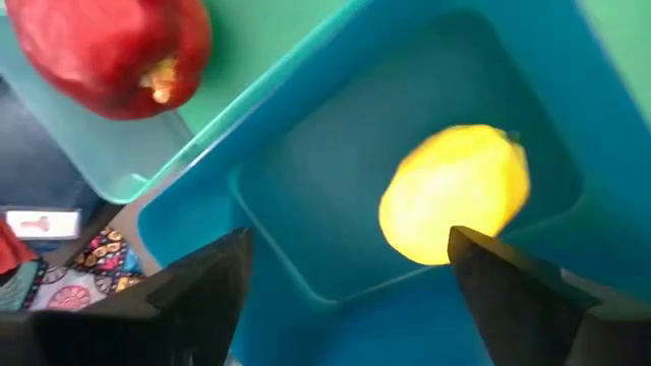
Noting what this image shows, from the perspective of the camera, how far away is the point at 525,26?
0.116 m

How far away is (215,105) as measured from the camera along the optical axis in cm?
19.9

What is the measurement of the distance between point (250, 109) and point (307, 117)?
0.070 meters

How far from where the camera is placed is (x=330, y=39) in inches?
3.71

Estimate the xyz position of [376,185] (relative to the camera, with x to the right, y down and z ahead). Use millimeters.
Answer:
(28, 1, 183)

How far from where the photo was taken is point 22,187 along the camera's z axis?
0.538 m

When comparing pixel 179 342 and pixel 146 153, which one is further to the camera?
pixel 146 153

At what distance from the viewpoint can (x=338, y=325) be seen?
209 millimetres

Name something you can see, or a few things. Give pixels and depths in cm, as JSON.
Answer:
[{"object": "blue bin", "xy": [304, 193], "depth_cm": 20.1}, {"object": "lemon", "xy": [455, 193], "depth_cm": 12.4}]

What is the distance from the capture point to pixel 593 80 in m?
0.090

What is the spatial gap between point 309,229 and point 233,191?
0.055m

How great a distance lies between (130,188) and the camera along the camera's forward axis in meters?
0.170

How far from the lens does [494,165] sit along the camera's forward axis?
4.81 inches

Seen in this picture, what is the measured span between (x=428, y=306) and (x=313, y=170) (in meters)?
0.097

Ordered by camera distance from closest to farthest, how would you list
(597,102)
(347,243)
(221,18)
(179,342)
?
(179,342), (597,102), (221,18), (347,243)

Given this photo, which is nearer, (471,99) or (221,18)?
(471,99)

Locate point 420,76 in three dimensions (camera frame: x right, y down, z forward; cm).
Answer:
(4.4, -5.0, 15.4)

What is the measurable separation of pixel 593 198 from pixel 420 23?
109 millimetres
